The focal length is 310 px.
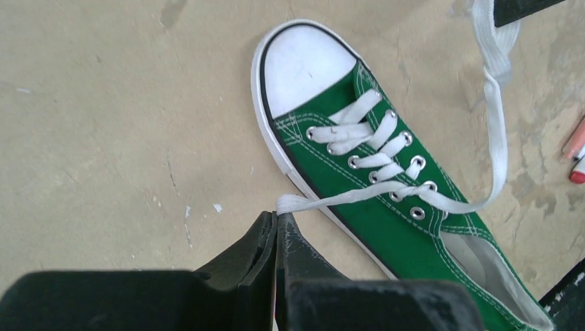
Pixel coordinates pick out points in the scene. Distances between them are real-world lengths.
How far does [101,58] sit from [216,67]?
3.21 inches

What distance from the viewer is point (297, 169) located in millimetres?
211

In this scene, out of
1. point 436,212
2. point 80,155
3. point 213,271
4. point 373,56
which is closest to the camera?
point 213,271

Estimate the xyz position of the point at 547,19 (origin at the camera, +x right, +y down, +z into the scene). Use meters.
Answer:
(0.236, -0.135, 0.281)

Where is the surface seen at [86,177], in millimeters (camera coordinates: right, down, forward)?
(-145, 9, 216)

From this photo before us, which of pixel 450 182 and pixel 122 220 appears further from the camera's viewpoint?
pixel 122 220

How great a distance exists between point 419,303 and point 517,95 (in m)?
0.315

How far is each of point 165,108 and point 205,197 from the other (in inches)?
2.80

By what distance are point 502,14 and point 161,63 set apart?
21.5cm

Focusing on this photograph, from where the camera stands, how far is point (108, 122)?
0.724 ft

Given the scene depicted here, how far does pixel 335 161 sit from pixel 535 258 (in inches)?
8.31

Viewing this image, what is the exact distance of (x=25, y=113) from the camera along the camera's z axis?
21.3 centimetres

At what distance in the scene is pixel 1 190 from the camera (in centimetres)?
20.8

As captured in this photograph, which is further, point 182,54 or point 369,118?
point 182,54

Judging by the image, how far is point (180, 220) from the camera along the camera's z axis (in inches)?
8.82

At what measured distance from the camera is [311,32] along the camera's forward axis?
0.209 metres

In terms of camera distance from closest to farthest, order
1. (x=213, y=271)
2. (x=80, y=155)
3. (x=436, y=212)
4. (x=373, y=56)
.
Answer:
(x=213, y=271) < (x=436, y=212) < (x=80, y=155) < (x=373, y=56)

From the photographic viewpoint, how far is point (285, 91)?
0.206 meters

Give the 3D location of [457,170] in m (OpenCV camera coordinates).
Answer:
(0.139, 0.004, 0.259)

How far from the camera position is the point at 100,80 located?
8.72 inches

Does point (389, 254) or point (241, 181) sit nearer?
point (389, 254)

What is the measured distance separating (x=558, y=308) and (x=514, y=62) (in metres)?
0.219

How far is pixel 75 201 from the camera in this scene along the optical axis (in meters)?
0.214
